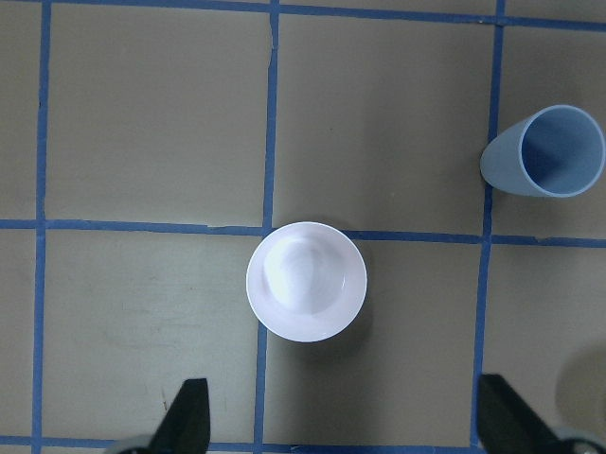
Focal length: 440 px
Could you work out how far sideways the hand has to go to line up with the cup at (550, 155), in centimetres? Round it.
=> 23 centimetres right
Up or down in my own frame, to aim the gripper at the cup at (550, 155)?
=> up
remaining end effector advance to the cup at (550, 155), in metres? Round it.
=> 0.29 metres
